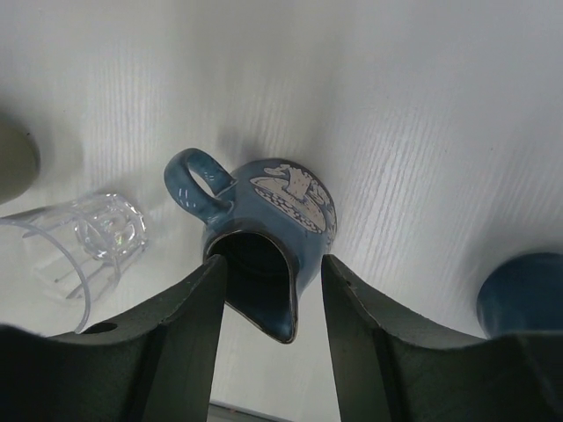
[request] Need depth of the point at 76,43 from the camera. Answer in a sentence.
[reply] The camera is separated from the point at 76,43 by 0.239 meters.
[request] I need to know which of the point at 74,281 and the point at 78,50 is farther from the camera. Answer in a sentence.
[reply] Of the pair the point at 74,281 and the point at 78,50, the one farther out is the point at 74,281.
[request] depth check: the point at 110,396 vs the point at 513,98, which is farther
Answer in a sentence.
[reply] Comparing the point at 513,98 and the point at 110,396, the more distant object is the point at 513,98.
[request] how far away is the point at 506,213 from the camera in this shot
Answer in a sentence.
[reply] From the lens, the point at 506,213 is about 0.239 meters away.
